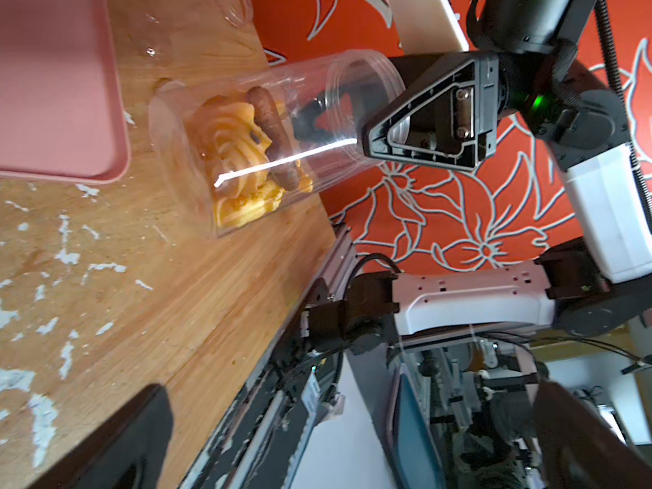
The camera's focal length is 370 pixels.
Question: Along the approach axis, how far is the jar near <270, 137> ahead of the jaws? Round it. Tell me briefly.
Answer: Roughly 4 inches.

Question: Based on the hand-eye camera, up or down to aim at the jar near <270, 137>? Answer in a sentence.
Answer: Move up in the image.

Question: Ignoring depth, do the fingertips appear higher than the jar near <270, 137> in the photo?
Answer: No.

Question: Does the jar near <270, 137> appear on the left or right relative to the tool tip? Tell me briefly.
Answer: Left, judging by the image.

